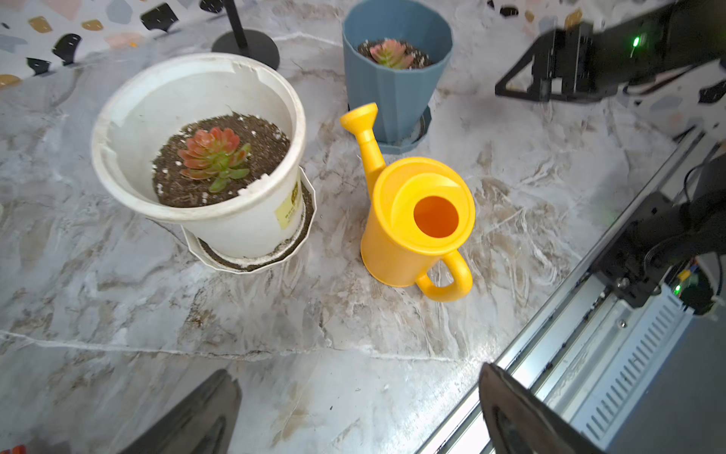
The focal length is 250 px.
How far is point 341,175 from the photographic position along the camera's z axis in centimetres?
37.0

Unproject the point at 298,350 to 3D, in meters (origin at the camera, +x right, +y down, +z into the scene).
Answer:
(-0.067, 0.118, 0.284)

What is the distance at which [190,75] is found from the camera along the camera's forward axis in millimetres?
236

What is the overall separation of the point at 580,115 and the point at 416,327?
478mm

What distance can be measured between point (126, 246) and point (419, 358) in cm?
37.3

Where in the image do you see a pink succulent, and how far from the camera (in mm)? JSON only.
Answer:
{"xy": [392, 53], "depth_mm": 322}

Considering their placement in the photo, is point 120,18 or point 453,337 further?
point 120,18

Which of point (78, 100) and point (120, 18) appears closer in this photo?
point (78, 100)

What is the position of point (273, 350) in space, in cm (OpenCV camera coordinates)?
(-9.4, 11.8, 28.1)

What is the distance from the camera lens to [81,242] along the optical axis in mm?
307

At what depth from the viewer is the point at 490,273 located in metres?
0.335

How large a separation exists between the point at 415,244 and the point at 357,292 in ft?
0.412

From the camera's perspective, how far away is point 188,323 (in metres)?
0.284

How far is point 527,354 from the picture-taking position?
0.302 meters

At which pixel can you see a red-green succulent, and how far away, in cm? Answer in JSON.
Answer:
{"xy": [214, 158], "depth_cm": 23.7}

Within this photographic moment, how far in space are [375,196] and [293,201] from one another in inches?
3.86

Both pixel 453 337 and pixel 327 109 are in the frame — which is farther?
pixel 327 109

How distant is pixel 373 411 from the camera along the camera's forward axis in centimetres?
26.9

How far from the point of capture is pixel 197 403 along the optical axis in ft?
0.236
